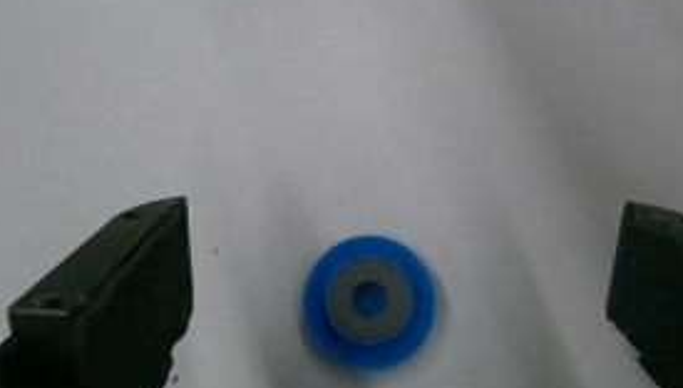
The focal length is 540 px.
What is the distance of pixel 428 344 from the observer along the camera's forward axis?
12.3 cm

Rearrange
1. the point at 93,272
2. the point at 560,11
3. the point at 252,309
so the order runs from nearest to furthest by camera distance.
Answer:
the point at 93,272 → the point at 252,309 → the point at 560,11

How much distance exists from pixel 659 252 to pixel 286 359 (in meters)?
0.08

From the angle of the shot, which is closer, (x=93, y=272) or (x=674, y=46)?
(x=93, y=272)

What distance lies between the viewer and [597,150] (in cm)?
13.5

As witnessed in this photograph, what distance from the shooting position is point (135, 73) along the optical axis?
152 millimetres

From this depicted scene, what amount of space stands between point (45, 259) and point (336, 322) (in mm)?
76

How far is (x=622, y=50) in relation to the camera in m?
0.14

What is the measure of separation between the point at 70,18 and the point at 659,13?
169 millimetres

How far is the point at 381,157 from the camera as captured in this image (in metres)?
0.14

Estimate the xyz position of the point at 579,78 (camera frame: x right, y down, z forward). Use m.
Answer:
(0.064, -0.031, 0.142)

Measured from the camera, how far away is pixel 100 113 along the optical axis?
14.9 centimetres

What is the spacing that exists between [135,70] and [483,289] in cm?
11.1

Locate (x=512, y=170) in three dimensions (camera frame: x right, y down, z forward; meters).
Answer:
(0.043, -0.006, 0.135)

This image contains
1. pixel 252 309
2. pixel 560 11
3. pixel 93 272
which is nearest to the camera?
pixel 93 272

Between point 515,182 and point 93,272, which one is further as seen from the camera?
point 515,182

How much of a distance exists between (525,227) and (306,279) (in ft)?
0.18

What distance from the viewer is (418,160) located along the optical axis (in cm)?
13.8

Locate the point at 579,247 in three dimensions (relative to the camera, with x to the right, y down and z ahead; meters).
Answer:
(0.057, 0.013, 0.128)

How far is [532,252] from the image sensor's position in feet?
0.42

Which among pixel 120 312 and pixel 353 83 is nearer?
pixel 120 312

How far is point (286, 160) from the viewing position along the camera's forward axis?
14.1 centimetres
